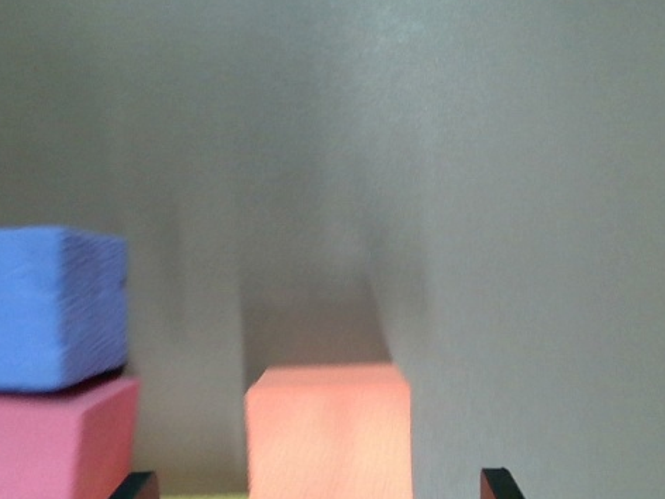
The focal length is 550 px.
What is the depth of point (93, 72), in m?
0.252
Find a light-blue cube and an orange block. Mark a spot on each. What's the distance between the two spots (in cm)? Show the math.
Light-blue cube: pixel (13, 309), depth ≈ 19.3 cm
Orange block: pixel (327, 426), depth ≈ 18.7 cm
Difference across the image ≈ 11.9 cm
Depth difference = 19.3 - 18.7 = 0.6 cm
Distance = sqrt(difference across the image^2 + depth difference^2) = sqrt(11.9^2 + 0.6^2) = 11.9 cm
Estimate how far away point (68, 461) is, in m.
0.190
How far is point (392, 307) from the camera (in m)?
0.254
